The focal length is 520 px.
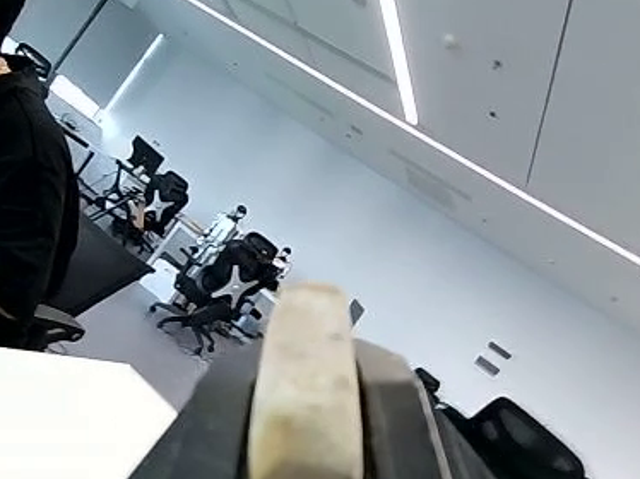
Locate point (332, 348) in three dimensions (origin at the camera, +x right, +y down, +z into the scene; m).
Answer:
(0.002, 0.015, 0.071)

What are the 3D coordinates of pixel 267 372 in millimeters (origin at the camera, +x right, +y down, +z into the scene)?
(-7, 17, 65)

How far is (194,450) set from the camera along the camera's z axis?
5.9cm

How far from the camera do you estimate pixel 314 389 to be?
0.204 feet

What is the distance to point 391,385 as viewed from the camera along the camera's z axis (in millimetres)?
70

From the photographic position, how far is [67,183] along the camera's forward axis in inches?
36.28

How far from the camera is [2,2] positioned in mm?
843

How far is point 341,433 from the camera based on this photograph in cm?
5.8

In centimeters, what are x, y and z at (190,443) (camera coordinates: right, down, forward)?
(-1.6, 2.5, 6.1)

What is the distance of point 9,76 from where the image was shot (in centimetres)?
89.4

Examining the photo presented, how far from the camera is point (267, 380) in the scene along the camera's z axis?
6.3cm

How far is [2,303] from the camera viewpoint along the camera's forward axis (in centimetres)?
79.8
